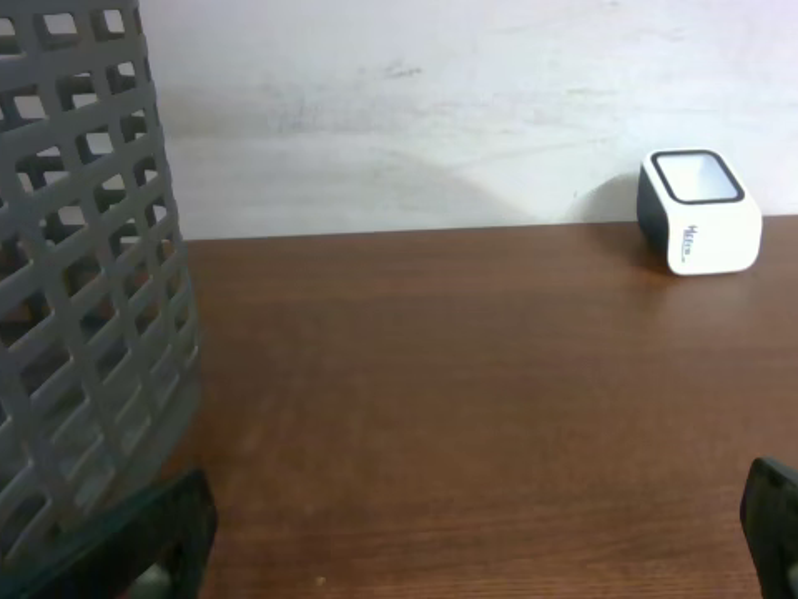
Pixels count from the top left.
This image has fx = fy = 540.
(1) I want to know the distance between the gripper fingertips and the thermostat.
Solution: 17.7 inches
